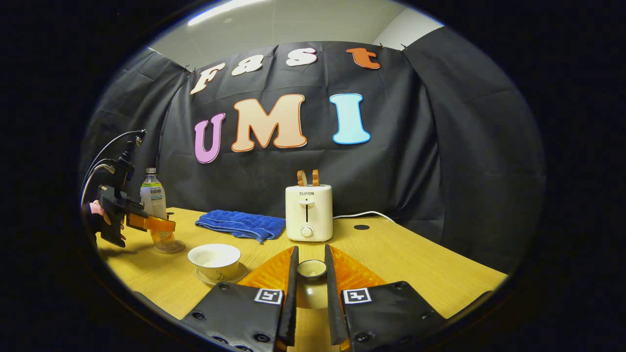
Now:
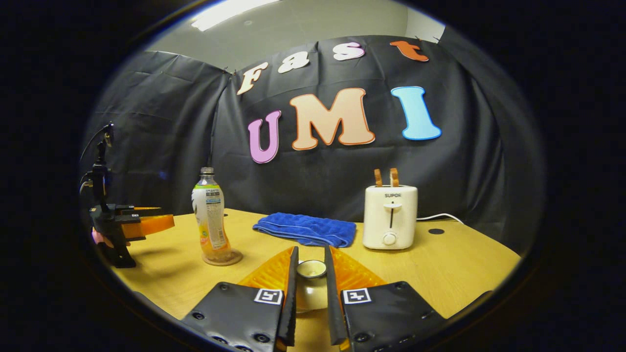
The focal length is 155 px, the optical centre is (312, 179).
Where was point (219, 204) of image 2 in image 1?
[161, 200]
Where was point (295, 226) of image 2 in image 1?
[230, 221]
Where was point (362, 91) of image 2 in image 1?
[301, 97]
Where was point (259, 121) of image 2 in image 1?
[205, 122]
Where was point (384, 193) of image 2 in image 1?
[299, 191]
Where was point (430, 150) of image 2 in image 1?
[358, 154]
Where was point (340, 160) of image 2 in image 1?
[274, 162]
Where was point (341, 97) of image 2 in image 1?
[281, 103]
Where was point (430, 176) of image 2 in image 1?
[356, 177]
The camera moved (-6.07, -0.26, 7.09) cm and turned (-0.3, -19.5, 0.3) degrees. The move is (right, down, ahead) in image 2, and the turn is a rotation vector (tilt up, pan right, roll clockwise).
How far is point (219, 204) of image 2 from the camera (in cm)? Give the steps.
In image 1: (161, 200)
Lens distortion: too large to triangulate
Depth by eye: about 26.7 cm
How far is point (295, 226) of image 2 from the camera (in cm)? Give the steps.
In image 1: (230, 221)
Lens distortion: too large to triangulate
Depth by eye: about 48.1 cm
